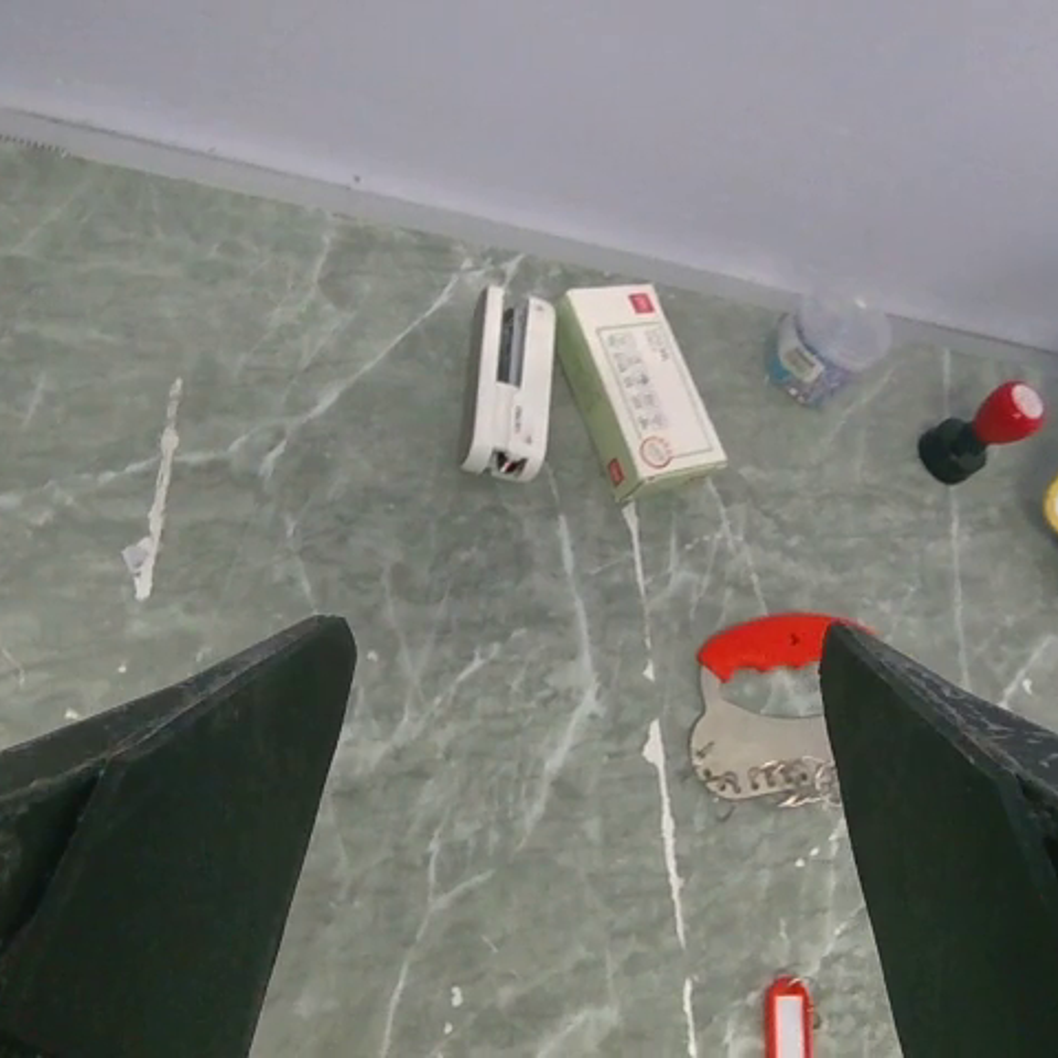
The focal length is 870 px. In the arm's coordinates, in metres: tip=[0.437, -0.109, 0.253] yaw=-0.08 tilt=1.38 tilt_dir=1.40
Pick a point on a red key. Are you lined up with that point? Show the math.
Red key: pixel (790, 1026)
Going straight down, the gripper lands at: (372, 839)
Gap right in the picture ≈ 0.190 m
Gap up in the picture ≈ -0.066 m
Picture right, in the arm's axes = (cos(yaw), sin(yaw)) = (cos(-0.08), sin(-0.08)) = (0.997, -0.080)
Picture up, in the arm's axes = (-sin(yaw), cos(yaw)) = (0.080, 0.997)
Move = gap right × picture right + gap up × picture up = 0.190 × (0.997, -0.080) + (-0.066) × (0.080, 0.997) = (0.184, -0.081) m
New position = tip + move = (0.437, -0.109) + (0.184, -0.081) = (0.621, -0.190) m
Distance to move = √(0.184² + (-0.081)²) = 0.201 m
Lined up (within 0.02 m)? 0.201 ≥ 0.02, so no
